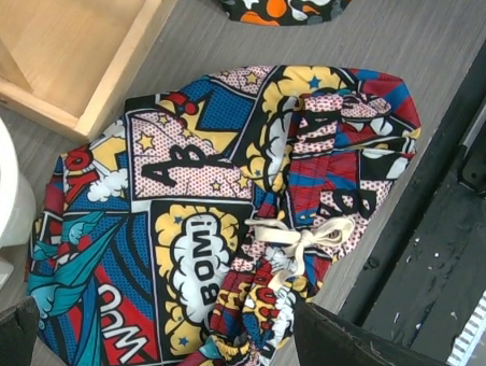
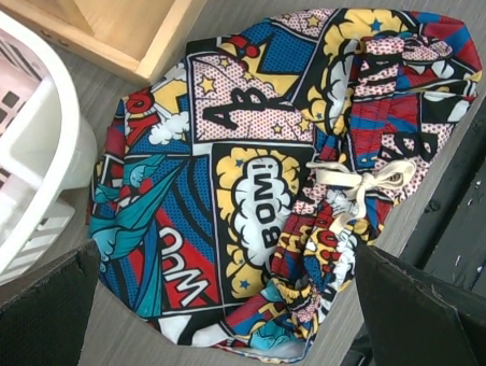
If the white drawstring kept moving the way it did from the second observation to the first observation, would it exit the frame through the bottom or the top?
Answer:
the bottom
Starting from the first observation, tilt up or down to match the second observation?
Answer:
down
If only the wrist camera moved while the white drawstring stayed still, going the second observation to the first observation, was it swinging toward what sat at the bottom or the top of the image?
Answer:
the top
